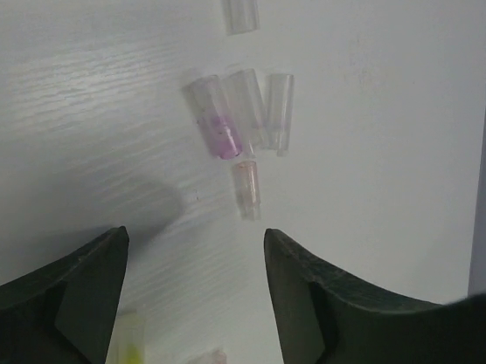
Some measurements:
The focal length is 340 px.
Looking at this photo, what's the depth of the purple pen at 207,91 (centimetres)? Just the number.

15.5

what length is the purple pen at 207,91
Use centimetres. Just the number.

4.1

